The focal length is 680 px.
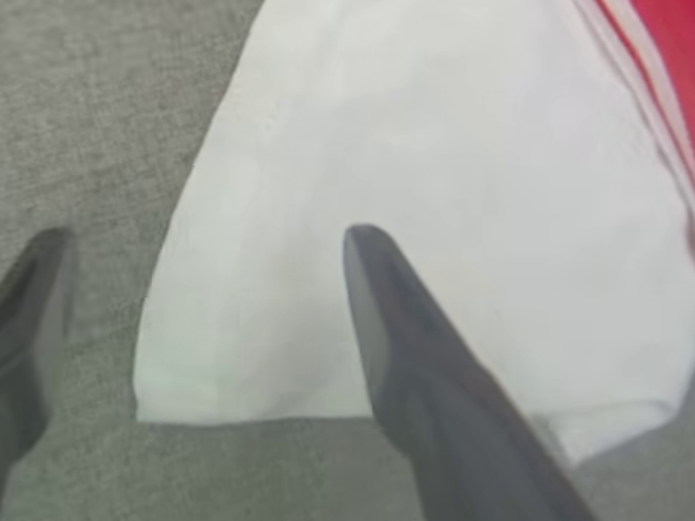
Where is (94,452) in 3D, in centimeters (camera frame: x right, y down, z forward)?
(-5.1, 3.9, 13.2)

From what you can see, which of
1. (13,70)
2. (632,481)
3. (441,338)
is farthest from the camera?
(632,481)

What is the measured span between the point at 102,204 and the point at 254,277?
3.6 centimetres

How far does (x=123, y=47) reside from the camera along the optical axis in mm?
135

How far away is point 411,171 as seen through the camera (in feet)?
0.497

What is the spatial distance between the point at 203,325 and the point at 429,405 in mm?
73

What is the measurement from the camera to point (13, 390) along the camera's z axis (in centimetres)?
7.4

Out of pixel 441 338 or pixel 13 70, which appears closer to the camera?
pixel 441 338

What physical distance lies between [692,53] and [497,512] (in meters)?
0.131

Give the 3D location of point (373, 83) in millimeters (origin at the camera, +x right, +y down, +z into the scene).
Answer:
(5, -39, 147)

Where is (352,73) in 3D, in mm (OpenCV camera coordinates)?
(1, -41, 146)

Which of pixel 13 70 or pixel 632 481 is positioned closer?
pixel 13 70

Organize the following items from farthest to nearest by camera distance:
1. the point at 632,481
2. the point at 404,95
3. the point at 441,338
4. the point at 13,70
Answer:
the point at 632,481 → the point at 404,95 → the point at 13,70 → the point at 441,338

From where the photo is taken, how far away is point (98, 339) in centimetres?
13.2

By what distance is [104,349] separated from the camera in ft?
0.436

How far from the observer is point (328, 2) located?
144mm

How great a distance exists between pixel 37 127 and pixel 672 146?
0.444ft

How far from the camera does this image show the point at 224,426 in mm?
142

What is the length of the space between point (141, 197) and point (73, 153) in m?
0.017

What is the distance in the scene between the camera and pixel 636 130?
15.6 cm

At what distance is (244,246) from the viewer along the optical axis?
0.144m
